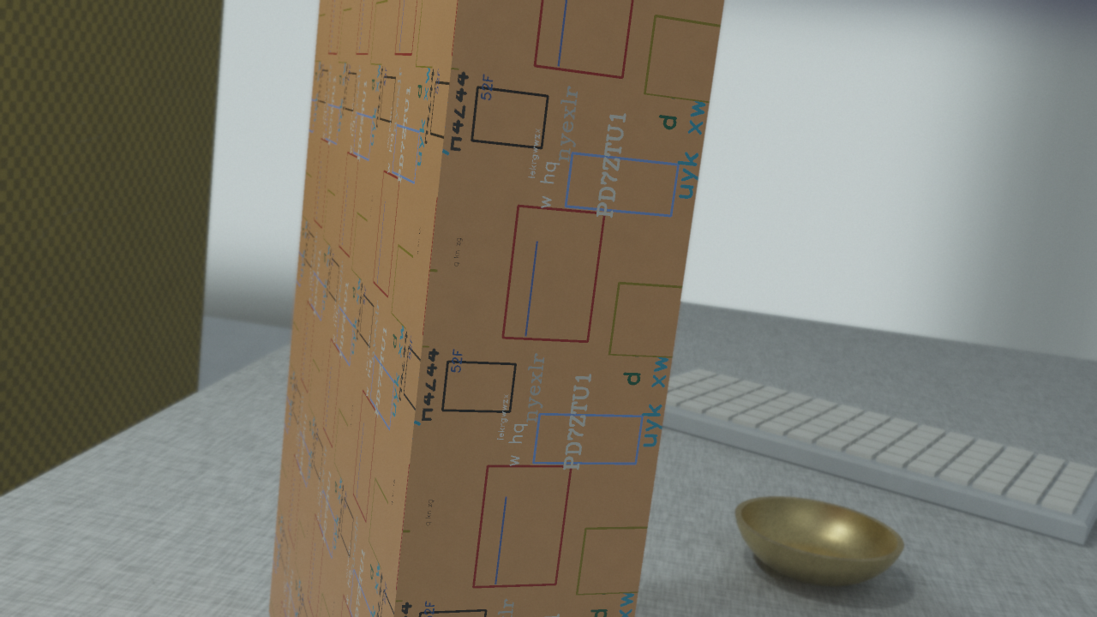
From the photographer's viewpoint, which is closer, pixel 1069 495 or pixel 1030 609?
pixel 1030 609

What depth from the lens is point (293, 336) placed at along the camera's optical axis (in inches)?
15.86

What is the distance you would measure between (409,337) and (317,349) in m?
0.124

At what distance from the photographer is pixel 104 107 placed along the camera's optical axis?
3.542 feet

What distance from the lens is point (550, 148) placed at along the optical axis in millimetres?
221

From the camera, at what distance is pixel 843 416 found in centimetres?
76.9

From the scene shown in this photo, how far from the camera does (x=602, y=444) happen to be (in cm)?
23.8

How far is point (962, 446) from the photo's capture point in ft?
2.400

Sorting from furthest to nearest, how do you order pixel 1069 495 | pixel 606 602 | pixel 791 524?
pixel 1069 495
pixel 791 524
pixel 606 602

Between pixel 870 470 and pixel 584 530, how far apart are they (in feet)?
1.556

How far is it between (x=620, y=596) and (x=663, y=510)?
35.0 centimetres

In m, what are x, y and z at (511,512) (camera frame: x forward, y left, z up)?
(0.235, 0.008, -0.043)

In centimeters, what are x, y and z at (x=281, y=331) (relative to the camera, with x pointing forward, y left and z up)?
(493.3, 117.5, -10.0)

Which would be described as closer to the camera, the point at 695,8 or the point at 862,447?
the point at 695,8

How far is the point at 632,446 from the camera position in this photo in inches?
9.48

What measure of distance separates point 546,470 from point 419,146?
0.238 ft

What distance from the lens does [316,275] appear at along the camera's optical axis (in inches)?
14.09
